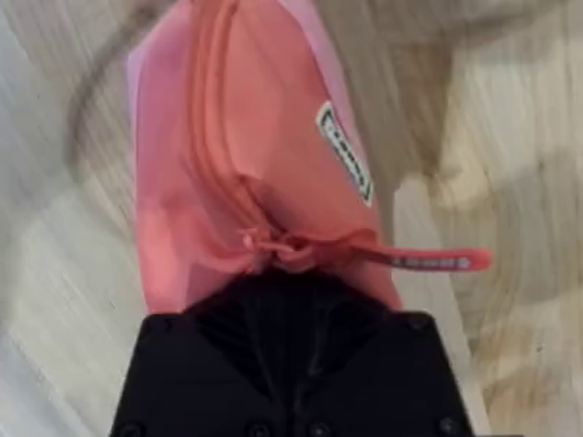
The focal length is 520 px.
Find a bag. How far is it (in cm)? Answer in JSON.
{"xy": [235, 143], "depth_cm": 16.9}
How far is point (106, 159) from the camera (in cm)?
23.2
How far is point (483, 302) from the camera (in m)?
0.254
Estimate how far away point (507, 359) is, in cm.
27.0
